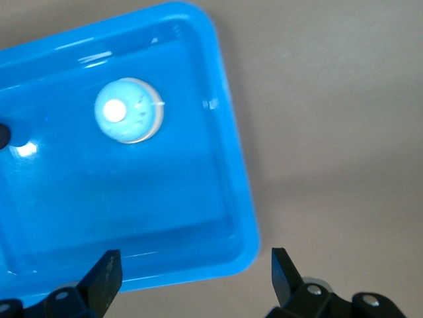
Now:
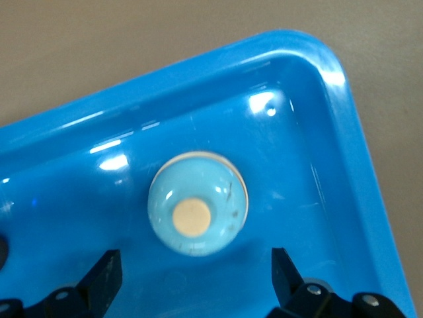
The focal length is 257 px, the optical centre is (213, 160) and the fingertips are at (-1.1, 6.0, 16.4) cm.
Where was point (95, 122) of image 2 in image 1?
[74, 48]
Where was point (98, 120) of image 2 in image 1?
[76, 46]
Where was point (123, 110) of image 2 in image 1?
[91, 42]
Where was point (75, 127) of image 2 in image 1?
[61, 50]
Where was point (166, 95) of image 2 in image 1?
[114, 35]
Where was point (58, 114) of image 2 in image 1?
[51, 40]
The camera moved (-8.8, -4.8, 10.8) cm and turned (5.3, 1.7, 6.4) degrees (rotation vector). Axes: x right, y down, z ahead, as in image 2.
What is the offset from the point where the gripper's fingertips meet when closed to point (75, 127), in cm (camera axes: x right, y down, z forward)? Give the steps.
In image 1: (61, 50)
Lens distortion: small
With the camera's turn undone = (61, 50) rotated by (-5.3, -1.7, -6.4) degrees = (46, 93)
Shift in y = 93 - 127 = -34 px
Pixels from centre = 93 - 160 = -67 px
Depth = (focal length * move down - pixels from centre * move ahead) / shift = (257 * (-4.8) - (-67) * 10.8) / (-34) = (-1233.6 - (-723.6)) / (-34) = -510 / (-34) = 15.0 cm
Right of the camera = (x - centre x) * depth / focal length = (75 - 213) * 15.0 / 257 = -8.1 cm
Down from the camera = (y - centre y) * depth / focal length = (127 - 160) * 15.0 / 257 = -1.9 cm
Offset = (right, down, depth) - fingertips = (-8.1, -1.9, 15.0) - (-1.1, 6.0, 16.4) = (-7.0, -7.9, -1.4) cm
If I closed now, would that point be between the fingertips? no
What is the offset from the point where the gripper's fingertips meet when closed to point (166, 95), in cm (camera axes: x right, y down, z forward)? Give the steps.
In image 1: (114, 35)
Lens distortion: small
With the camera's turn undone = (114, 35) rotated by (-5.3, -1.7, -6.4) degrees = (97, 74)
Shift in x = 97 - 166 = -69 px
Pixels from centre = 97 - 213 = -116 px
Depth = (focal length * move right - pixels from centre * move ahead) / shift = (257 * (-8.8) - (-116) * 10.8) / (-69) = (-2261.6 - (-1252.8)) / (-69) = -1008.8 / (-69) = 14.6 cm
Right of the camera = (x - centre x) * depth / focal length = (166 - 213) * 14.6 / 257 = -2.7 cm
Down from the camera = (y - centre y) * depth / focal length = (95 - 160) * 14.6 / 257 = -3.7 cm
Offset = (right, down, depth) - fingertips = (-2.7, -3.7, 14.6) - (-1.1, 6.0, 16.4) = (-1.6, -9.7, -1.8) cm
If I closed now, would that point be between the fingertips? no
